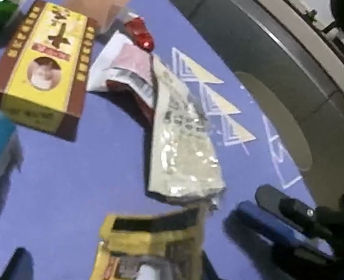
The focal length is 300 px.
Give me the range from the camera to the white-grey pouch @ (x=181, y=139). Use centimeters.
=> Looks like 21.3 cm.
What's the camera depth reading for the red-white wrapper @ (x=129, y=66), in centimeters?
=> 22.4 cm from the camera.
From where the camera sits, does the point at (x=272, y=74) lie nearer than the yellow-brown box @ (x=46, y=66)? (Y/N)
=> N.
